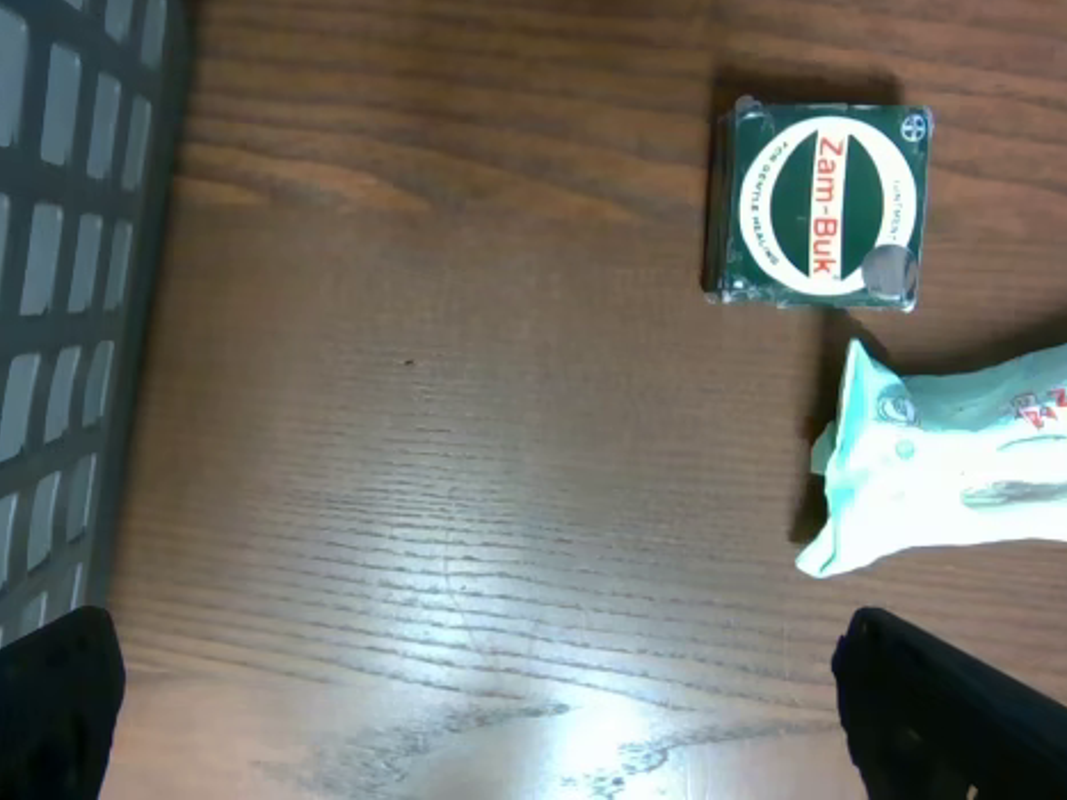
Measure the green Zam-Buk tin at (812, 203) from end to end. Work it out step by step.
Physical size ~ 6.5 cm
Endpoints: (712, 197), (924, 210)
Size in pixels = sqrt((924 - 712)**2 + (210 - 197)**2) = 212 px
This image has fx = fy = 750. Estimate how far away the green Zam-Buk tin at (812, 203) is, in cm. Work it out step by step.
Depth = focal length * physical size / size in pixels = 750 * 6.5 / 212 = 23.0 cm
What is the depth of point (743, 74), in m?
0.253
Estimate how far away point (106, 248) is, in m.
0.229
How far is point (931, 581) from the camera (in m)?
0.266
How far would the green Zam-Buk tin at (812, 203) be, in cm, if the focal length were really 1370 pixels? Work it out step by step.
Depth = focal length * physical size / size in pixels = 1370 * 6.5 / 212 = 42.0 cm
